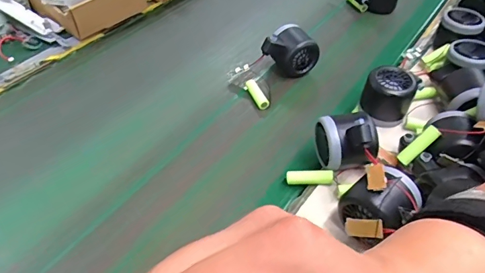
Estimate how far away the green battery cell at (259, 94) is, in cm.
55.8
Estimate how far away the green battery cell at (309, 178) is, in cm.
44.6
